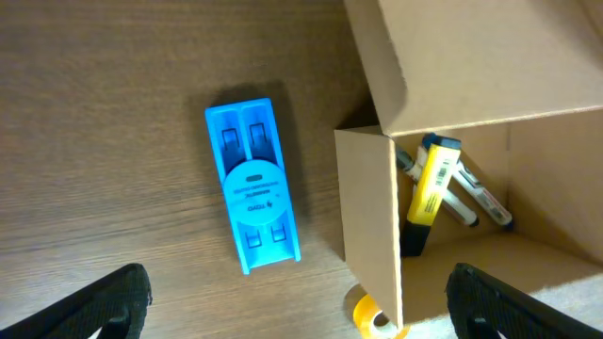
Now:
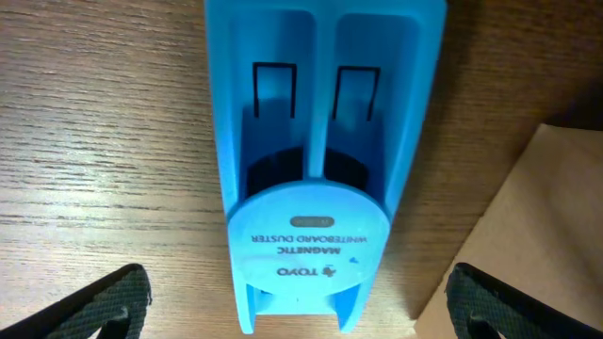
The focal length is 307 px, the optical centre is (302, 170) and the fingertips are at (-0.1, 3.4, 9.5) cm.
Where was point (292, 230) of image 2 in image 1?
[248, 184]
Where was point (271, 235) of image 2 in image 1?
[241, 188]
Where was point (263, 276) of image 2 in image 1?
[243, 213]
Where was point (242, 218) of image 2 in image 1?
[228, 183]
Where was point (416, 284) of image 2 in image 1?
[332, 230]
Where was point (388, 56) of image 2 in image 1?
[263, 118]
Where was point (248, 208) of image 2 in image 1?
[229, 177]
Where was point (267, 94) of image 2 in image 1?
[228, 140]
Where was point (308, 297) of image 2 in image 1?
[265, 222]
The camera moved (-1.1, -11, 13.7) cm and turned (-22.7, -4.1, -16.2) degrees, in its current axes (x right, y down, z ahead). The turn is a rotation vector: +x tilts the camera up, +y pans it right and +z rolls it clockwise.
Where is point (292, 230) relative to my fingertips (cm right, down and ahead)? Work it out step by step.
Same point in image 1: (248, 184)
Lens distortion: small
Without the rotation = (248, 184) rotated by (22.7, 4.1, 16.2) degrees = (283, 46)
Parallax in y = 46 - 230 = -184 px
Pixels from centre = 46 - 170 = -124 px
Depth = (focal length × move down - pixels from centre × move ahead) / parallax = (307 × (-11) - (-124) × 13.7) / (-184) = (-3377 - (-1698.8)) / (-184) = -1678.2 / (-184) = 9.1 cm
Right of the camera = (x - centre x) × depth / focal length = (292 - 302) × 9.1 / 307 = -0.3 cm
Down from the camera = (y - centre y) × depth / focal length = (230 - 170) × 9.1 / 307 = 1.8 cm
Offset = (right, down, depth) - fingertips = (-0.3, 1.8, 9.1) - (-0.1, 3.4, 9.5) = (-0.2, -1.6, -0.4) cm
Between the fingers? maybe
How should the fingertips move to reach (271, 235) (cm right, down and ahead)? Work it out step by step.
Same point in image 1: (241, 188)
Lens distortion: small
Without the rotation = (241, 188) rotated by (22.7, 4.1, 16.2) degrees = (275, 48)
Parallax in y = 48 - 235 = -187 px
Pixels from centre = 48 - 170 = -122 px
Depth = (focal length × move down - pixels from centre × move ahead) / parallax = (307 × (-11) - (-122) × 13.7) / (-187) = (-3377 - (-1671.4)) / (-187) = -1705.6 / (-187) = 9.1 cm
Right of the camera = (x - centre x) × depth / focal length = (271 - 302) × 9.1 / 307 = -0.9 cm
Down from the camera = (y - centre y) × depth / focal length = (235 - 170) × 9.1 / 307 = 1.9 cm
Offset = (right, down, depth) - fingertips = (-0.9, 1.9, 9.1) - (-0.1, 3.4, 9.5) = (-0.8, -1.5, -0.4) cm
Between the fingers? maybe
